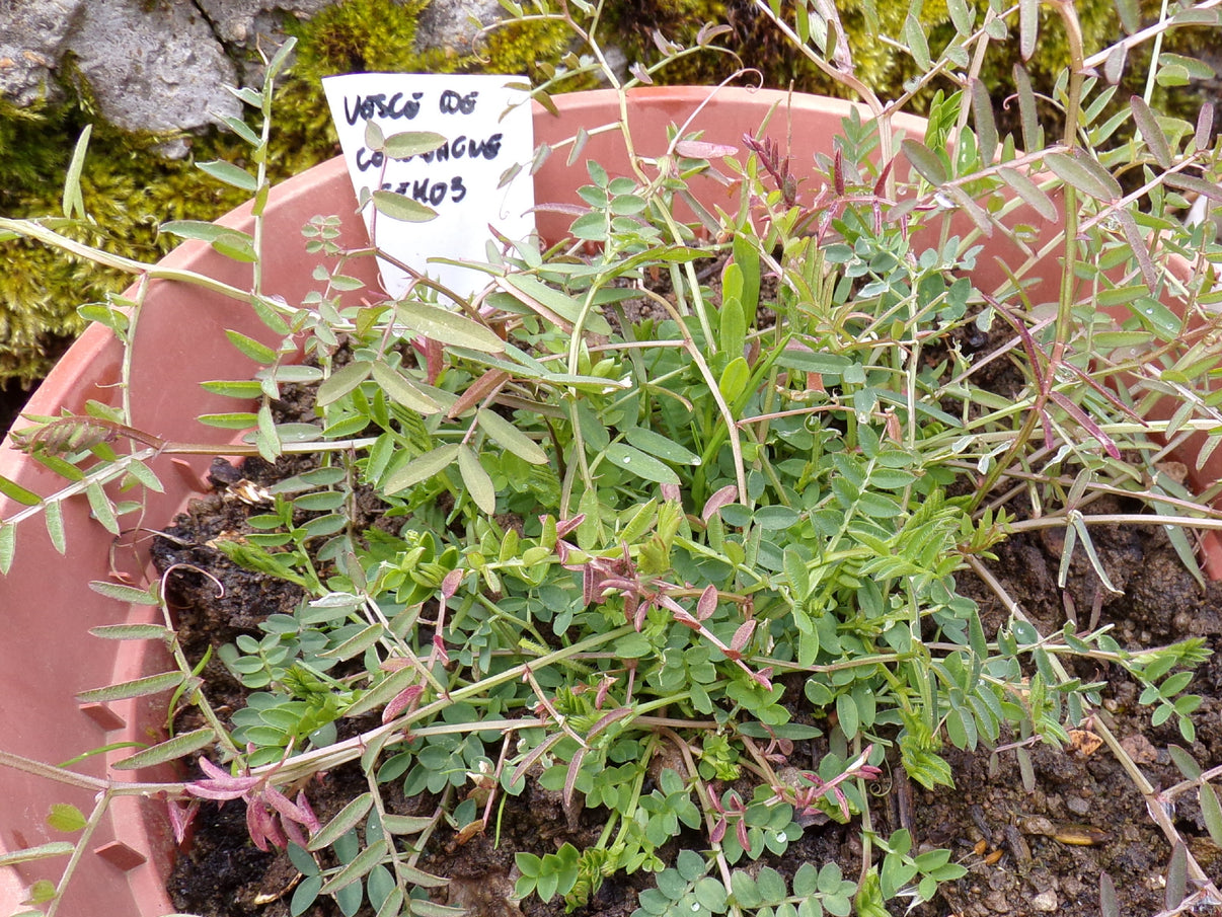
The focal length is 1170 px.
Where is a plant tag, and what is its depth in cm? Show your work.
Position in the image: (437, 173)
Edge pixels: (398, 73), (483, 288)
Size in the image = √((483 − 398)² + (288 − 73)²) = 231 px
True size ≈ 5.6 cm
Depth = focal length × true size / size in the image = 1170 × 5.6 / 231 = 28.4 cm
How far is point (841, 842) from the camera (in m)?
0.252
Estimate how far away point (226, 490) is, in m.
0.277
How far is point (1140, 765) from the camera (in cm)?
26.3
